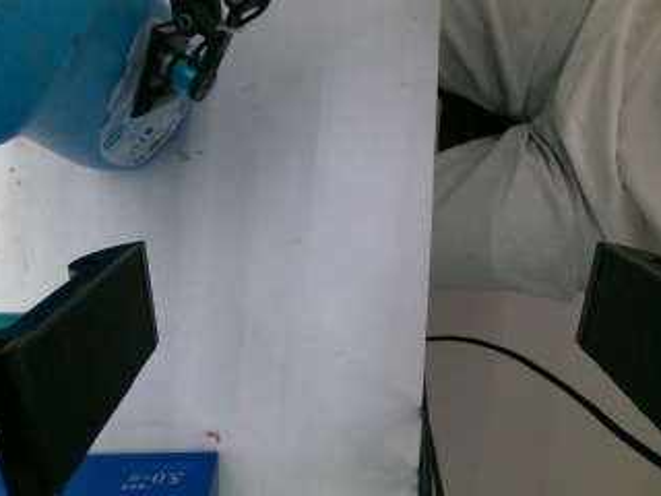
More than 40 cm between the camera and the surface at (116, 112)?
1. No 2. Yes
1.

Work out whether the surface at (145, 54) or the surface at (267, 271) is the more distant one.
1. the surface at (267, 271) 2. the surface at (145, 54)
1.

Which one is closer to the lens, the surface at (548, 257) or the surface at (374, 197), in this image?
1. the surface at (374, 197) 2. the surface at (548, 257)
1.

